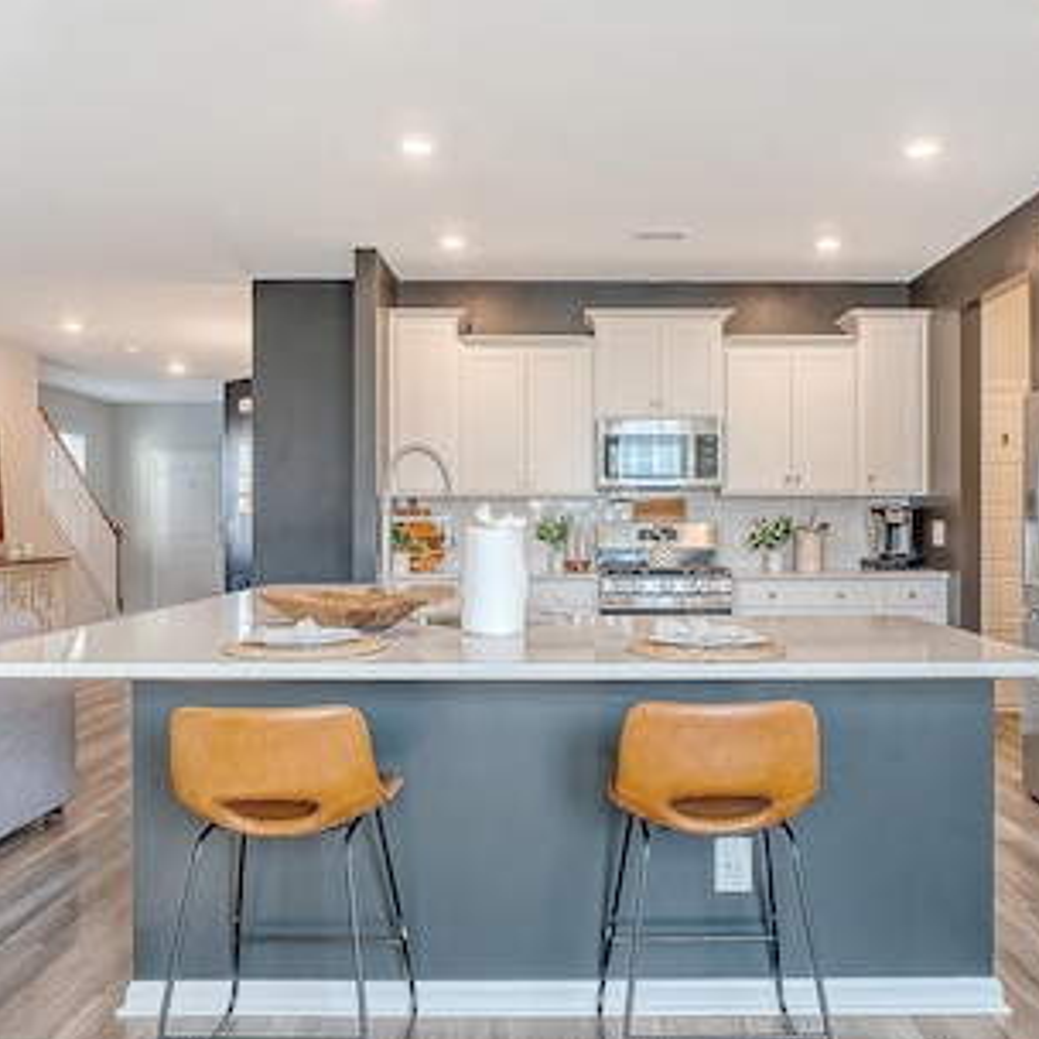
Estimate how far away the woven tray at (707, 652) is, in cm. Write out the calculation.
Endpoints: (629, 650), (785, 651)
True span ≈ 35.8 cm
Span in the image = sqrt((785 - 629)^2 + (651 - 650)^2) = 156 px
Focal length ≈ 990 px
Depth = focal length * true span / span in the image = 990 * 35.8 / 156 = 227.2 cm
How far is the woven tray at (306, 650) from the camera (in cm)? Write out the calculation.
Endpoints: (225, 652), (387, 646)
True span ≈ 36.2 cm
Span in the image = sqrt((387 - 225)^2 + (652 - 646)^2) = 162 px
Depth = focal length * true span / span in the image = 990 * 36.2 / 162 = 221.2 cm
